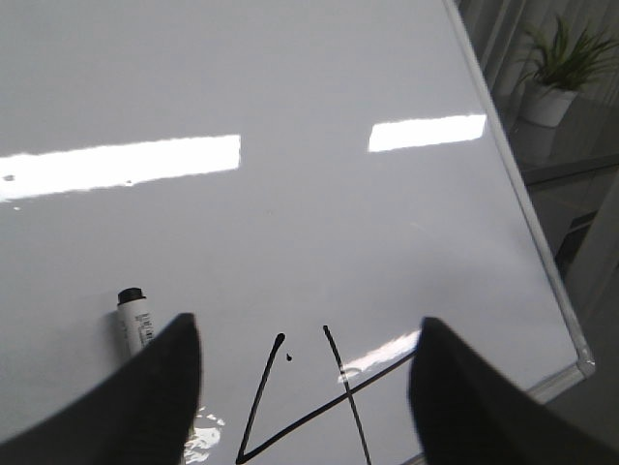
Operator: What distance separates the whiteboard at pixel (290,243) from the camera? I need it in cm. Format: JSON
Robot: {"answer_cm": 36.8}
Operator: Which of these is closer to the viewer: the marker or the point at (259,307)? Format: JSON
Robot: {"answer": "marker"}
